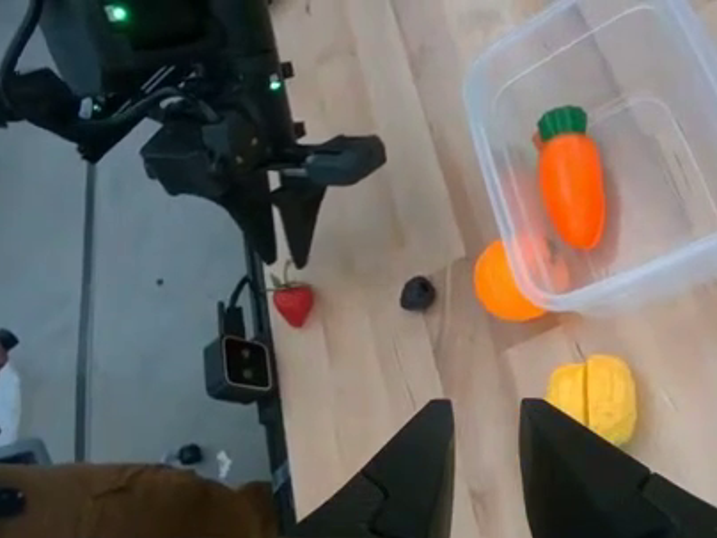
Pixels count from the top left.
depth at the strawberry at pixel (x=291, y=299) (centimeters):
47.0
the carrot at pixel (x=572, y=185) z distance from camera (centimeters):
34.2
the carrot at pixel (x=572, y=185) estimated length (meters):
0.091
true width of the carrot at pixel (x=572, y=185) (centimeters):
3.8
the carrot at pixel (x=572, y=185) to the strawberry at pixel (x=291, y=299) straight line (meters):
0.246
